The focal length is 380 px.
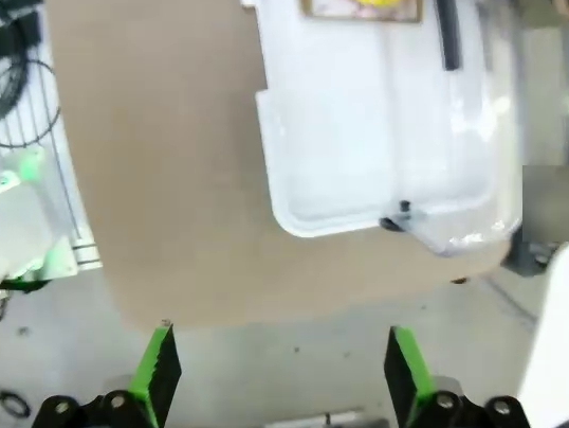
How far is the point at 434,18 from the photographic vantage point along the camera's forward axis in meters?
0.415

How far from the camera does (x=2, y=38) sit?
46.9cm

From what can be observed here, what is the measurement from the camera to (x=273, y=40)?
0.408m

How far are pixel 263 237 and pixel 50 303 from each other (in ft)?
4.650

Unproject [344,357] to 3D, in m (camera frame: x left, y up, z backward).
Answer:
(-0.277, -0.647, -1.650)

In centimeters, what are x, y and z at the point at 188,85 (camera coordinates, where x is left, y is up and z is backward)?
(11.0, 15.1, -42.2)

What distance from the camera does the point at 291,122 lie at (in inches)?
17.30

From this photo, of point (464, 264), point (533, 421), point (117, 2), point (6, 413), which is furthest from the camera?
point (6, 413)

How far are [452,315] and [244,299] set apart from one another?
144.9 centimetres

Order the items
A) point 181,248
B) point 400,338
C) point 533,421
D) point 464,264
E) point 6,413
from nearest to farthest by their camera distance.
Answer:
point 400,338, point 181,248, point 464,264, point 533,421, point 6,413

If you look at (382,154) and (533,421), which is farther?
(533,421)

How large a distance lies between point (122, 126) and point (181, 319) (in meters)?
0.275

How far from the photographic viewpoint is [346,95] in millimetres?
436

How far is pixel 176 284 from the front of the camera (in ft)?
1.634

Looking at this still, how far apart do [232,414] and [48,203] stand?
1.498 m

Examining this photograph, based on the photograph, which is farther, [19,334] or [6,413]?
[6,413]

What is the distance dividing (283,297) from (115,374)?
143.3 centimetres

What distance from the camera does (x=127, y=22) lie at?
1.277 ft

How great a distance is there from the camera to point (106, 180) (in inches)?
17.50

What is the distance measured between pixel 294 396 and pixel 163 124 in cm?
160.0

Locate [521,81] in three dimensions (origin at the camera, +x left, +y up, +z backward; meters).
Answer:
(-0.334, 0.189, -0.446)

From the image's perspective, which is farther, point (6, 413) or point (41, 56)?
point (6, 413)

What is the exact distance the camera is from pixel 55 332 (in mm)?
1471
